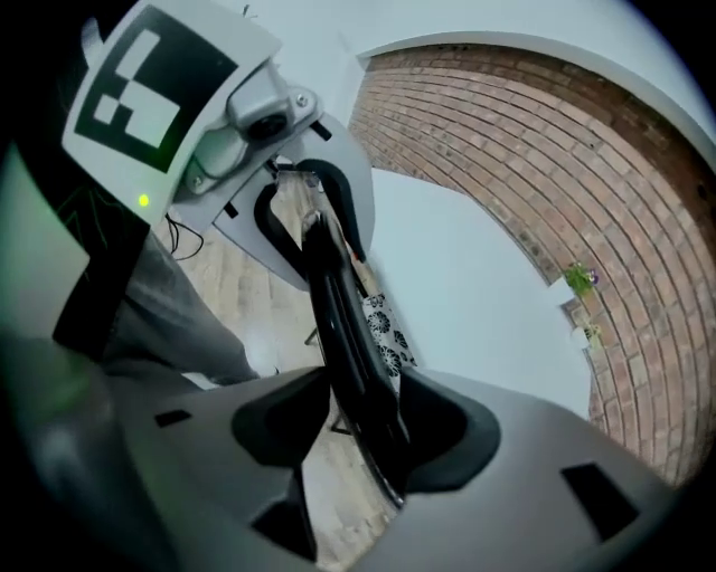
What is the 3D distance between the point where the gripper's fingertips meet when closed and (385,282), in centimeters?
10.9

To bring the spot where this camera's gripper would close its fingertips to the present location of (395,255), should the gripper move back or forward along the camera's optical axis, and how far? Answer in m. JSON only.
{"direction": "forward", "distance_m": 0.117}

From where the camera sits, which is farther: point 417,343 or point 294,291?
point 294,291

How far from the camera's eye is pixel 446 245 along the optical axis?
0.924 ft

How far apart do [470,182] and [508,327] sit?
26.65 inches

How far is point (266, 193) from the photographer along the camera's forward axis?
9.3 cm

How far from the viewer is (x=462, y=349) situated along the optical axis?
16.5 centimetres

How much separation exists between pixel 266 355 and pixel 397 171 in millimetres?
1332

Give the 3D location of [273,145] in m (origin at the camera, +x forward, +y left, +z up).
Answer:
(0.069, 0.047, 0.073)

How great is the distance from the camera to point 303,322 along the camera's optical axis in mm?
893

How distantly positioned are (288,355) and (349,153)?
35.27 inches

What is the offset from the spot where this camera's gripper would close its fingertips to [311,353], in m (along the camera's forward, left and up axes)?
(0.709, 0.250, -0.316)

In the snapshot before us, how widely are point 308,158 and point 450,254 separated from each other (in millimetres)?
262

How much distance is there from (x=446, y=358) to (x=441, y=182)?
0.865 meters

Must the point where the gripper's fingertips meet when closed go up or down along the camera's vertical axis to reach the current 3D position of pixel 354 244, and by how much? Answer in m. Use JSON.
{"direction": "up", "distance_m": 0.085}

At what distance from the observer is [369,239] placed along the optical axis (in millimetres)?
143

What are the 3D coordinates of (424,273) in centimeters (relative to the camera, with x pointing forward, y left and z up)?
(21.9, -8.5, 1.2)

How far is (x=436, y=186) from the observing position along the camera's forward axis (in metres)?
0.514

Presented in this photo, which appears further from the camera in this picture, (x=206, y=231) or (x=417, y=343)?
(x=206, y=231)

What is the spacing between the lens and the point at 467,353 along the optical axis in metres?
0.163

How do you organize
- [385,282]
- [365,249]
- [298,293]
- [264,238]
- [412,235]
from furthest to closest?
[298,293] → [412,235] → [385,282] → [365,249] → [264,238]

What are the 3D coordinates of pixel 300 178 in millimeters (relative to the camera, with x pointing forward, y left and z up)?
(1826, 752, 1288)

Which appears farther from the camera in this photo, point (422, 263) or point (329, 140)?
point (422, 263)

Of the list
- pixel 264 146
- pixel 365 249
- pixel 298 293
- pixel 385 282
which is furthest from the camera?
pixel 298 293

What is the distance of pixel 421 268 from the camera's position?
22.2 cm

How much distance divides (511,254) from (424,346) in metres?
0.464

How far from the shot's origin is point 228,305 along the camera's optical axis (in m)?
0.802
